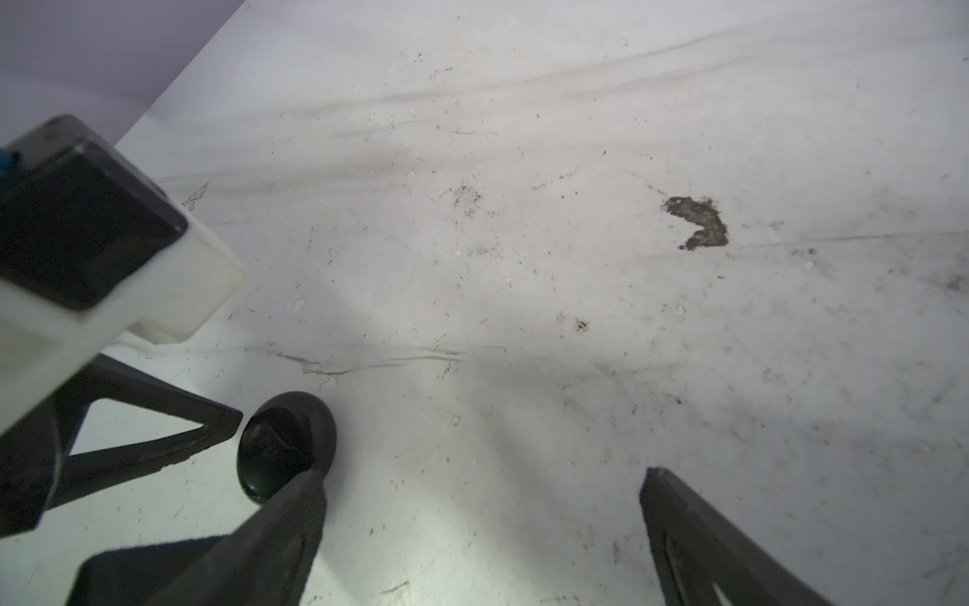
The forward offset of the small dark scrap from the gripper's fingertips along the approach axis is 9.4 cm.
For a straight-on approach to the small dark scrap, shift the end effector 11.0 cm to the right and 4.3 cm up.
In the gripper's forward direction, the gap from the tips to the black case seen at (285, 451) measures 4.8 cm.
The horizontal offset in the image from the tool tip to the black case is 9.1 cm to the left.
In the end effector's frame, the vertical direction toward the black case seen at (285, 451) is down.
